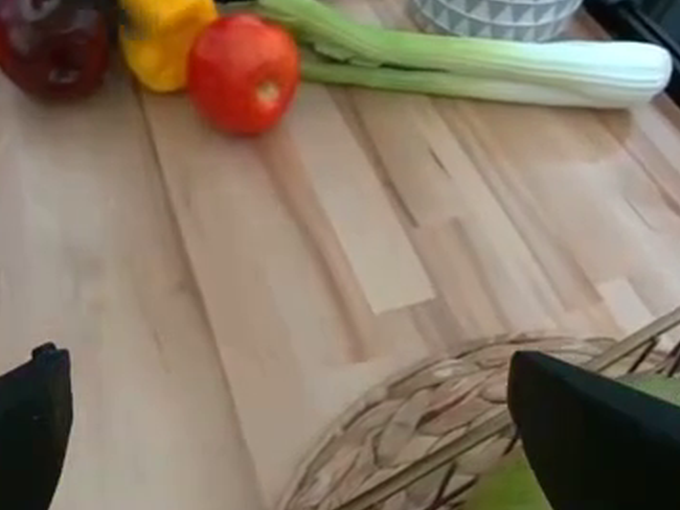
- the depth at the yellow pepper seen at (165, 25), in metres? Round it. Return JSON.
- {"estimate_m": 0.40}
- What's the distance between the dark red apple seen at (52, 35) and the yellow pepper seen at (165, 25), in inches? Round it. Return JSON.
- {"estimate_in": 3}
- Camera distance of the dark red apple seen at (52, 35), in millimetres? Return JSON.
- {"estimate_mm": 386}
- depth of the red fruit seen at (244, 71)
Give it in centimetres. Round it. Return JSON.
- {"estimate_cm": 38}
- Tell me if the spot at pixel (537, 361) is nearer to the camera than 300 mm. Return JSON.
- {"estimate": true}
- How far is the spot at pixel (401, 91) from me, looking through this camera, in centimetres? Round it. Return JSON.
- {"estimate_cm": 48}
